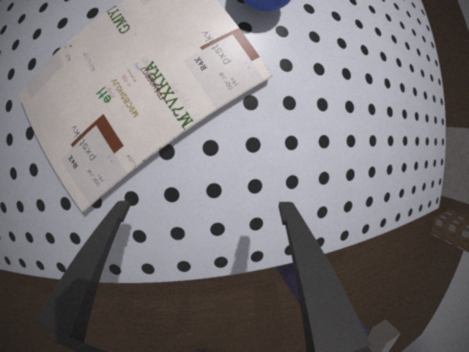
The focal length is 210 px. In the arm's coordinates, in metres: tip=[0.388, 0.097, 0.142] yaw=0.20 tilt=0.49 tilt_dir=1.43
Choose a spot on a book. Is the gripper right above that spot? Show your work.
Book: at (135, 88)
Spot straight below the gripper: (198, 186)
Offset right in the image ≈ -0.054 m
Offset up in the image ≈ 0.090 m
Image right, in the arm's axes = (cos(yaw), sin(yaw)) = (cos(0.20), sin(0.20)) = (0.980, 0.199)
Image up, in the arm's axes = (-sin(yaw), cos(yaw)) = (-0.199, 0.980)
Move = offset right × image right + offset up × image up = -0.054 × (0.980, 0.199) + 0.090 × (-0.199, 0.980) = (-0.071, 0.077) m
New position = tip + move = (0.388, 0.097) + (-0.071, 0.077) = (0.317, 0.174) m
Length of the move = √((-0.071)² + 0.077²) = 0.105 m
Lined up (within 0.02 m)? 0.105 ≥ 0.02, so no
